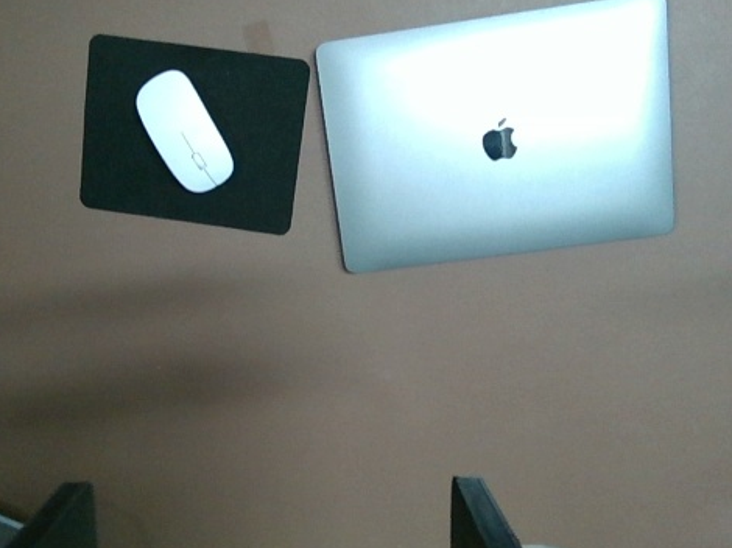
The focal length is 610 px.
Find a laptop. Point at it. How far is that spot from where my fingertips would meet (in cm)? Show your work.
Where the fingertips would meet: at (276, 493), depth ≈ 16.4 cm
Laptop: at (513, 133), depth ≈ 53.8 cm
Ahead = object depth − fingertip depth = 53.8 − 16.4 = 37.4 cm
Right of the fingertips ≈ 18.8 cm
Down from the fingertips ≈ -18.0 cm
Total distance = √(ahead² + right² + down²) = √(37.4² + 18.8² + (-18.0)²) = 45.6 cm
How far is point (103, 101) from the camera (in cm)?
56.3
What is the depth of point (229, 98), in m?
0.554
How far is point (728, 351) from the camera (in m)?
0.568
